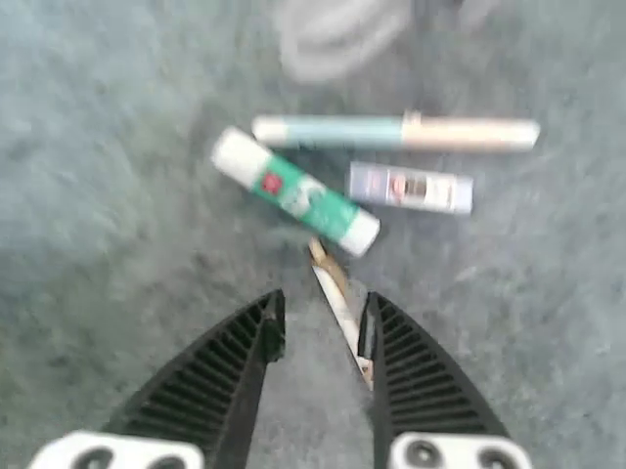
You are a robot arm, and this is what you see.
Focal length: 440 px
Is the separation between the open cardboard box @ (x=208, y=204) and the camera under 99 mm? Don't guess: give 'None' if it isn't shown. None
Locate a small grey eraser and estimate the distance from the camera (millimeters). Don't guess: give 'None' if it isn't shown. (x=410, y=188), 206 mm
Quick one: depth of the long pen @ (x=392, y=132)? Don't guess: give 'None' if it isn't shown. 215 mm
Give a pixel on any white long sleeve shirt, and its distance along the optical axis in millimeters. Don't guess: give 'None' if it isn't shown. None
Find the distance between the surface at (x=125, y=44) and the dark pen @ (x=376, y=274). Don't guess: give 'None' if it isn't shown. None
